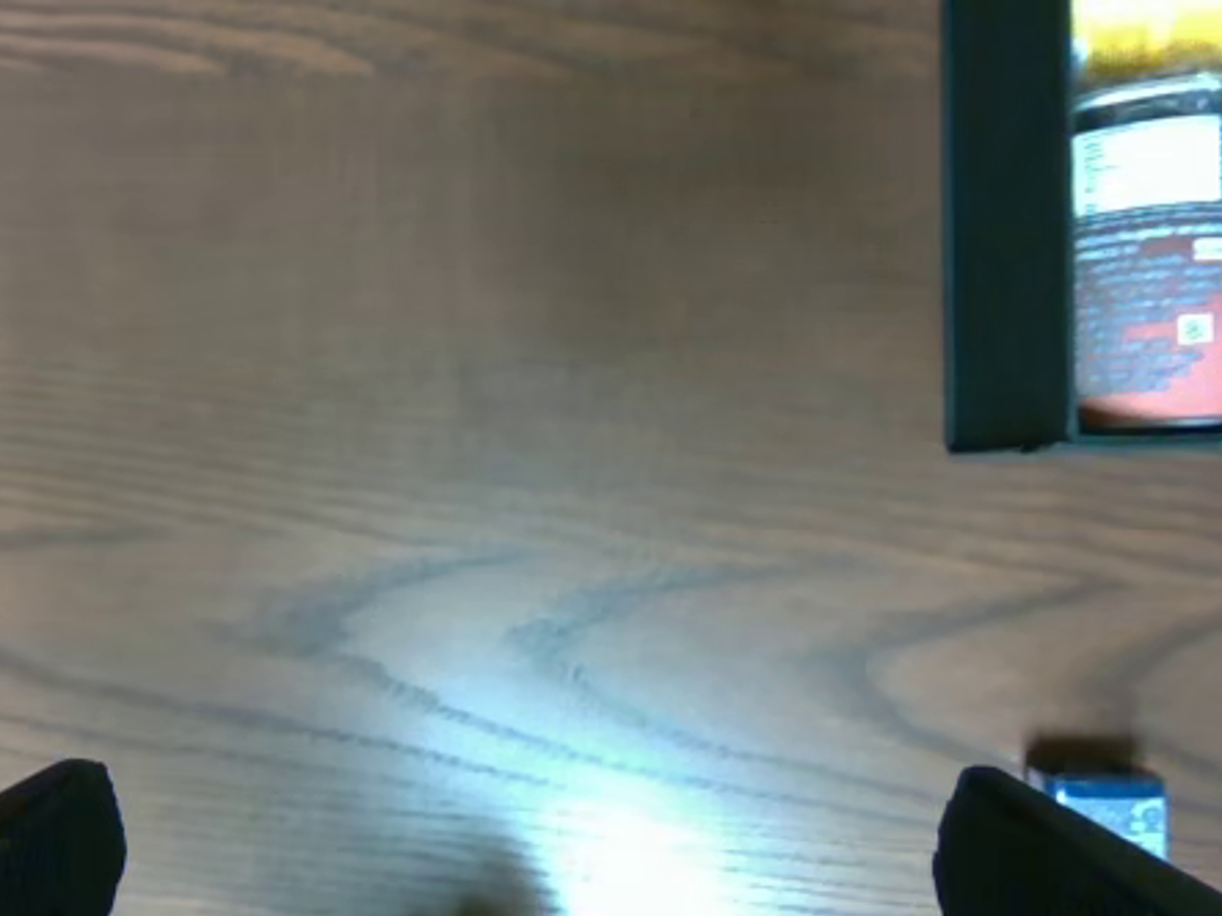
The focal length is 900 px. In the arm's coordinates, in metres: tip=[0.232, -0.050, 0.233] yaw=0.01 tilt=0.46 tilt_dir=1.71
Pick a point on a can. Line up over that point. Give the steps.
Can: at (1165, 133)
Where the gripper would land: (557, 583)
Offset right in the picture: about 0.177 m
Offset up in the picture: about 0.139 m
Picture right, in the arm's axes = (cos(yaw), sin(yaw)) = (cos(0.01), sin(0.01)) = (1.000, 0.010)
Picture up, in the arm's axes = (-sin(yaw), cos(yaw)) = (-0.010, 1.000)
Move = offset right * picture right + offset up * picture up = 0.177 * (1.000, 0.010) + 0.139 * (-0.010, 1.000) = (0.176, 0.141) m
Goal = tip + move = (0.232, -0.050) + (0.176, 0.141) = (0.408, 0.091) m
Distance to move = sqrt(0.176^2 + 0.141^2) = 0.226 m
Already lined up (within 0.02 m)? 0.226 >= 0.02, so no
